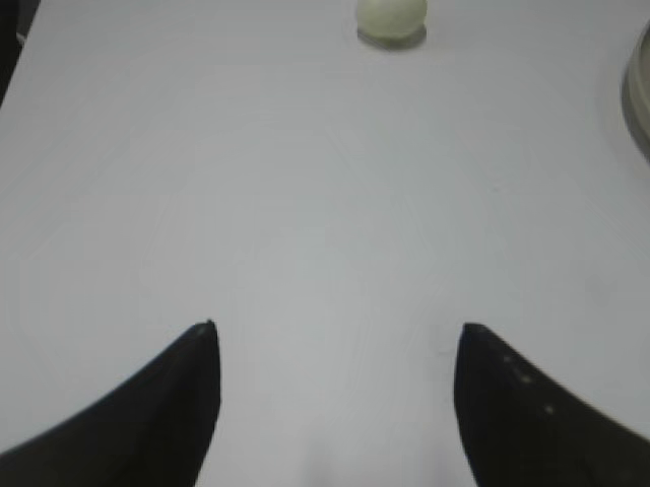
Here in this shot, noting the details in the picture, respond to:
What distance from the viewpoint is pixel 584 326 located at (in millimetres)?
322

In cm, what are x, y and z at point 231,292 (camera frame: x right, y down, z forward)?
(-6.7, 4.4, 34.6)

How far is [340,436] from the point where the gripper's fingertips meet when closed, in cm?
19.7

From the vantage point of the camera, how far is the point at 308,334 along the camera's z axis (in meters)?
0.328

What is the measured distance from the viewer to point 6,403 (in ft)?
1.025

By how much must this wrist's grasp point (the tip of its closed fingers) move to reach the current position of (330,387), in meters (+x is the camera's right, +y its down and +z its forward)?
(-0.001, 0.066, 0.190)

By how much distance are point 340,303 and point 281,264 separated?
0.051 meters

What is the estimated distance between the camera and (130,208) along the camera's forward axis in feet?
1.259

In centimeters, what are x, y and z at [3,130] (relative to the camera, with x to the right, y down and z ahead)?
(-27.8, -8.5, 43.1)

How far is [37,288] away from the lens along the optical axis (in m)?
0.351

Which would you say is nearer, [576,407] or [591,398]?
[576,407]

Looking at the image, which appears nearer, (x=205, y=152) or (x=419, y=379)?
(x=419, y=379)

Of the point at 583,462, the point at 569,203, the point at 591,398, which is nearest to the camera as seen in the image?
the point at 583,462

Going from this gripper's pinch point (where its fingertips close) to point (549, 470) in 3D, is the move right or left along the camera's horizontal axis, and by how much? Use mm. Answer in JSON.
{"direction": "right", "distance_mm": 31}

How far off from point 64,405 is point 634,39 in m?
0.555

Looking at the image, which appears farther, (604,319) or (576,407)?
(604,319)

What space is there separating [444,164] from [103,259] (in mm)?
267

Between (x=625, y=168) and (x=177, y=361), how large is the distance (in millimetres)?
395

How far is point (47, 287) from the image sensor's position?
35.1 centimetres

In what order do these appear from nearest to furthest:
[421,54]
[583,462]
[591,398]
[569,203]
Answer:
[583,462], [591,398], [569,203], [421,54]

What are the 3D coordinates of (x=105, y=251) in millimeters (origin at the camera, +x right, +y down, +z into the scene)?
(-162, 16, 365)

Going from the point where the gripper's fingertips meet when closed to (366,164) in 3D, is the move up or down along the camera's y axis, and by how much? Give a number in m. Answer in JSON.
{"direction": "up", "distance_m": 0.084}

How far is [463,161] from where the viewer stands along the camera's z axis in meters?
0.397

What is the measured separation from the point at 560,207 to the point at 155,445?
35.4 cm

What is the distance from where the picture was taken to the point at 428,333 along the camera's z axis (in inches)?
12.80

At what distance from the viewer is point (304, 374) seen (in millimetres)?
314

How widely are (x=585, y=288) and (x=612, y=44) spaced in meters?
0.266
